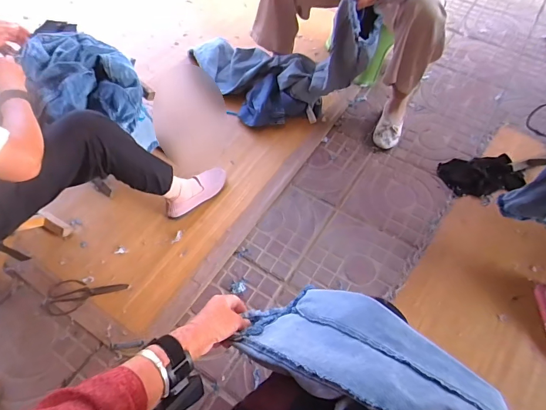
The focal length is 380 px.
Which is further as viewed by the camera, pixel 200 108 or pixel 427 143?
pixel 200 108

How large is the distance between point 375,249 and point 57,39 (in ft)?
3.34

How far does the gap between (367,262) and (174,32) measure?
51.57 inches

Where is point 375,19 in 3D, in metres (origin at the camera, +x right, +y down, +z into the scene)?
(0.265, -0.480, 0.983)

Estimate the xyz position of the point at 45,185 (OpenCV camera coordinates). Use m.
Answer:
(-0.523, -0.045, 0.874)

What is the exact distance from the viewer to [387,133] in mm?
1277

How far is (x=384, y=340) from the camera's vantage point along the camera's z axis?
0.50 m

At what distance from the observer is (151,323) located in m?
0.97

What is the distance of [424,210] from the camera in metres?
1.15

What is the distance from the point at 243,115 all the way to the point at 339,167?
393 mm

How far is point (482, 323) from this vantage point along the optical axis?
97.5cm

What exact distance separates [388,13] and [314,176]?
20.65 inches

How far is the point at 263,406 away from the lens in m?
0.51

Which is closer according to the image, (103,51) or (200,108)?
(103,51)

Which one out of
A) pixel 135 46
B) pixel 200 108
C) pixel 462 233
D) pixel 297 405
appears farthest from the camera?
pixel 135 46

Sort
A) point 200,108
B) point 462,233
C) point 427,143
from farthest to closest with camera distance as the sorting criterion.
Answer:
point 200,108
point 427,143
point 462,233

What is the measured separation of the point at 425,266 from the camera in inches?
41.30

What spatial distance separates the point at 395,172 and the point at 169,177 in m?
0.72

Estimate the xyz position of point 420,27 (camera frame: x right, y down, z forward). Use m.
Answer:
(0.388, -0.467, 1.003)

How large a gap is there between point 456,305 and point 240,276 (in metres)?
0.58

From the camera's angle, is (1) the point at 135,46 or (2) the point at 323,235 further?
(1) the point at 135,46

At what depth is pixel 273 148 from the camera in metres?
1.29

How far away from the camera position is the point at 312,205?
1.19 meters
